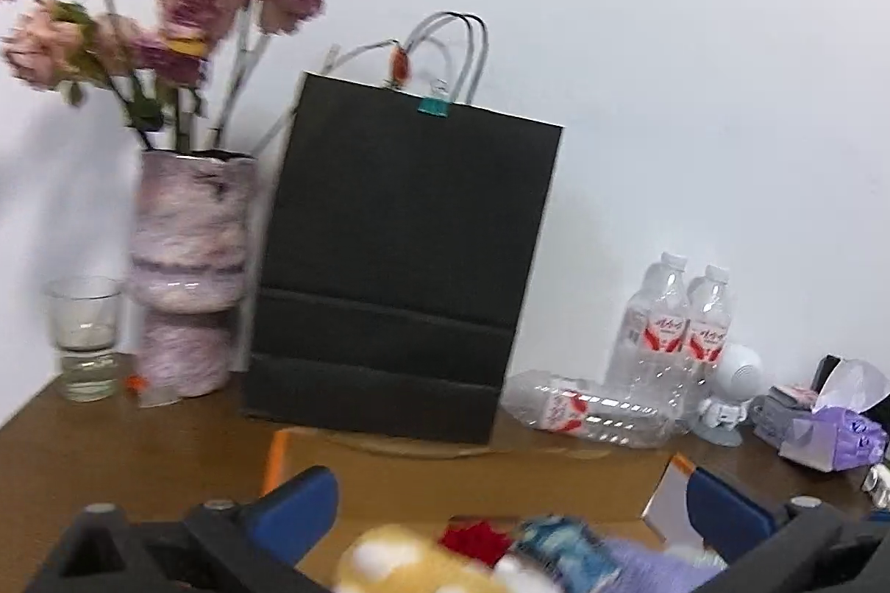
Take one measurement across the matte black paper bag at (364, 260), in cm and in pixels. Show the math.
True size ≈ 25.4 cm
Endpoints: (266, 239), (523, 296)
Apparent size = √((523 - 266)² + (296 - 239)²) = 263 px
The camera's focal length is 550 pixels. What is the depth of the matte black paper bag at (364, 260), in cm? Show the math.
Depth = focal length × true size / apparent size = 550 × 25.4 / 263 = 53.1 cm
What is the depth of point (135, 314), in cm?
51.9
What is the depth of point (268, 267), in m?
0.474
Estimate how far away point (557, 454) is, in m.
0.434
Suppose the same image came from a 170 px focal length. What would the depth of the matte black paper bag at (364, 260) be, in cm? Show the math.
Depth = focal length × true size / apparent size = 170 × 25.4 / 263 = 16.4 cm
